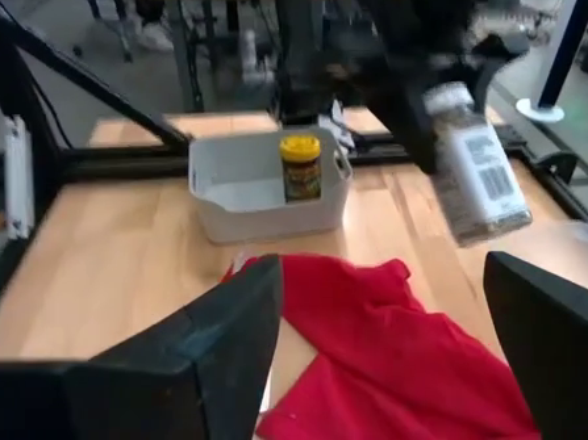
Operator: Give me a length estimate for the yellow jar. In centimetres, please.
Robot: 8.1
Operator: Is the breadth of the yellow jar smaller than 3 centimetres?
Robot: nope
Operator: the depth at the white cap at [450, 96], in centimetres?
Robot: 29.4
Operator: How far away from the viewer does the yellow jar sit, in centimetres?
Robot: 51.4
